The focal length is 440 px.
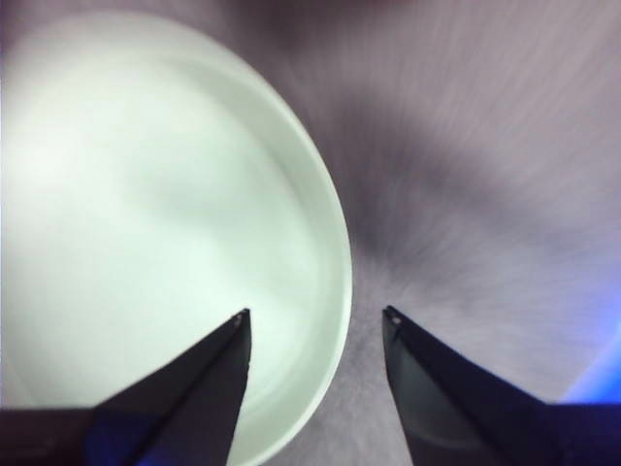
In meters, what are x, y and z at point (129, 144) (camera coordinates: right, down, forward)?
(-0.090, -0.043, 0.212)

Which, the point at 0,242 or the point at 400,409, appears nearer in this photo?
the point at 400,409

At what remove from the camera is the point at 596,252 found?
0.16 meters

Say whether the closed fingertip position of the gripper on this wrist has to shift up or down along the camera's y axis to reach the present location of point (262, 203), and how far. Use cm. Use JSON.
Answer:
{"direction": "up", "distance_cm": 4.0}

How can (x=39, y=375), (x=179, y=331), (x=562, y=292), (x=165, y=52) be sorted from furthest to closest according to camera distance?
(x=39, y=375), (x=179, y=331), (x=165, y=52), (x=562, y=292)

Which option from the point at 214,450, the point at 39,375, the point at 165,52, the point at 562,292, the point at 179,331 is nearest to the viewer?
the point at 214,450

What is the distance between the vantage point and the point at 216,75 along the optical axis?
0.18m

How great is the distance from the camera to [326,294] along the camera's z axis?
18.9cm

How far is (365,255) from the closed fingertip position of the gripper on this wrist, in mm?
62

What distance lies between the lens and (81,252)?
23.0cm

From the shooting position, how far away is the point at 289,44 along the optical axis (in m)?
0.18

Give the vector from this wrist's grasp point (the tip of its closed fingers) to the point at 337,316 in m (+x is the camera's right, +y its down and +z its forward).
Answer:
(0.008, 0.008, 0.052)

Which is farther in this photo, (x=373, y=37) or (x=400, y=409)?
(x=373, y=37)

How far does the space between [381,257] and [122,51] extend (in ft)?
0.48

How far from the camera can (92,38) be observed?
0.20 meters

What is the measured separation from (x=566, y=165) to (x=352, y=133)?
8.1 cm

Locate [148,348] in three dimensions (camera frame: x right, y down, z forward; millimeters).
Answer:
(-85, 58, 222)

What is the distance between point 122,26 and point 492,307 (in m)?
0.20

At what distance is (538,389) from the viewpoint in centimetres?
17.6

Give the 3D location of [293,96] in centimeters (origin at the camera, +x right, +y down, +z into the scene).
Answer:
(-1.0, -5.8, 18.6)

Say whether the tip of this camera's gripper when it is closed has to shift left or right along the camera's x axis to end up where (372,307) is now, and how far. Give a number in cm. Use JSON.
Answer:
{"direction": "right", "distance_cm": 2.4}

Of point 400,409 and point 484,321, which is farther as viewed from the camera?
point 484,321

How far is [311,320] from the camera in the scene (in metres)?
0.20

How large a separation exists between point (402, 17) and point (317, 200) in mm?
77

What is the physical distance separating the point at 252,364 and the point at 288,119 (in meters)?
0.11

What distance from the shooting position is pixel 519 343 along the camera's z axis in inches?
6.96

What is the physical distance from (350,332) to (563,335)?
0.08 metres
